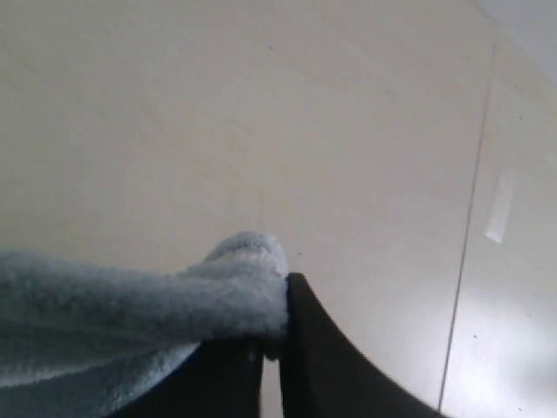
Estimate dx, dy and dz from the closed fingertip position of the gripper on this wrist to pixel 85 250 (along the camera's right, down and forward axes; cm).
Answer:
(-9.4, -0.3, 9.3)

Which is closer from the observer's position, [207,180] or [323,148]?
[207,180]

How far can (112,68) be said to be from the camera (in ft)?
0.73

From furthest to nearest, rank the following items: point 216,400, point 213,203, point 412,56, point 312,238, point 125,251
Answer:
point 412,56
point 312,238
point 213,203
point 125,251
point 216,400

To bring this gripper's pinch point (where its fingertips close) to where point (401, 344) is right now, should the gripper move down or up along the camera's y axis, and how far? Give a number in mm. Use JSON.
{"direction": "down", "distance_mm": 89}

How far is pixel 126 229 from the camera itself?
0.737ft

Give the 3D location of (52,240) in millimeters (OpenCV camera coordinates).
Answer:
(-106, 24, 205)

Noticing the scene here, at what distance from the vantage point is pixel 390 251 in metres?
0.34

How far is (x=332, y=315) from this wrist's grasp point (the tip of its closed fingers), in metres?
0.19

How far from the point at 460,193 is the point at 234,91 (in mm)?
240

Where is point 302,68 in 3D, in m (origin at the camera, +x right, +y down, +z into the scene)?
(0.017, -0.084, 0.294)

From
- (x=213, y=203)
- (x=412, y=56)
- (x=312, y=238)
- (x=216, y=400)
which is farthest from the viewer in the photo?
(x=412, y=56)

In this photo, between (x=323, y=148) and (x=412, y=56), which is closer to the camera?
(x=323, y=148)

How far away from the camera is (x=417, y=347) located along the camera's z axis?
13.80 inches

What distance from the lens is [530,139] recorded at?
1.528ft

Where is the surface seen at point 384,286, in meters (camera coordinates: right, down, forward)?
(0.083, 0.074, 0.332)

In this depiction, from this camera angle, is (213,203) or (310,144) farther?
(310,144)

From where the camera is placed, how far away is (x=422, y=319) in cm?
35.6

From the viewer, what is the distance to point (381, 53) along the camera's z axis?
340 mm

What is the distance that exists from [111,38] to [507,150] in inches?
15.23

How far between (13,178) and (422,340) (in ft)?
1.03

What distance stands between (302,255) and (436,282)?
146mm

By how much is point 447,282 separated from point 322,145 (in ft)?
0.58

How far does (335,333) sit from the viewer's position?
8.7 centimetres

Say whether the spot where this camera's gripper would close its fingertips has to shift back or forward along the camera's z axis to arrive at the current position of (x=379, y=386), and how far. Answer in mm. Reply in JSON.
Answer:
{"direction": "back", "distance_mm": 52}

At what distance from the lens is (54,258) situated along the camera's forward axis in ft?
0.68
